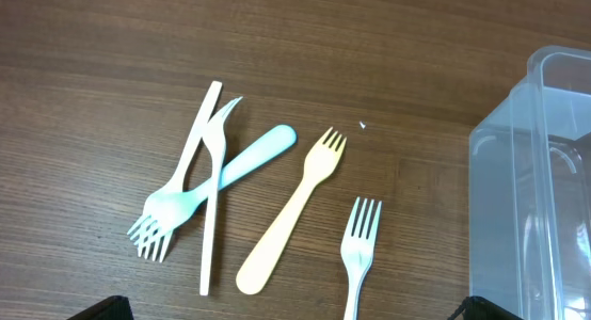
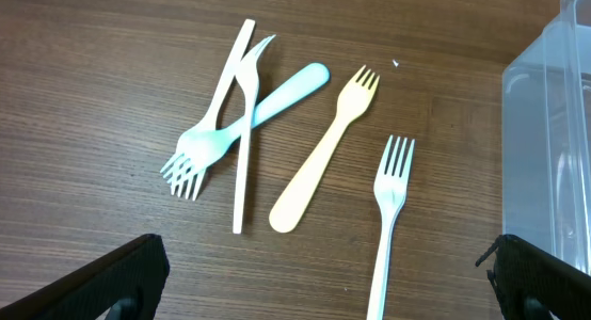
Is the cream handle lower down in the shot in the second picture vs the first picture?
no
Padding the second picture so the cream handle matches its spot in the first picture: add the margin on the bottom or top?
top
